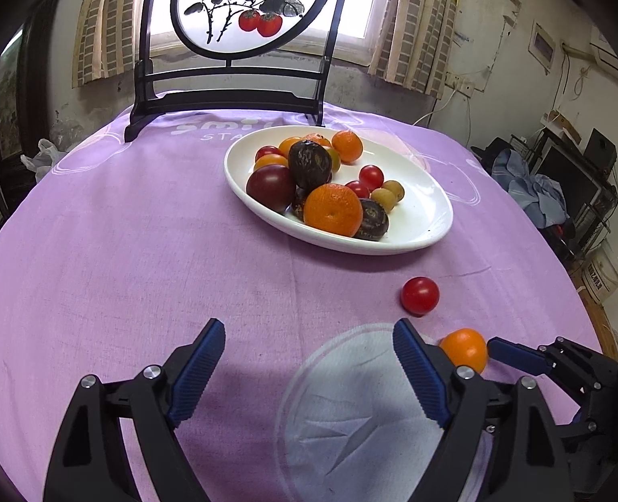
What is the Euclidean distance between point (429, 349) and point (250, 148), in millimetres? 272 millimetres
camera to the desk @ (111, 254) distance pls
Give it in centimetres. 15.9 centimetres
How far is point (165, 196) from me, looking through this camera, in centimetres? 21.9 centimetres
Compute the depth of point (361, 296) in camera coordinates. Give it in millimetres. 180 millimetres
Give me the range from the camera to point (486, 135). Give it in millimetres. 1012 millimetres
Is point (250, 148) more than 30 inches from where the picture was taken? nope
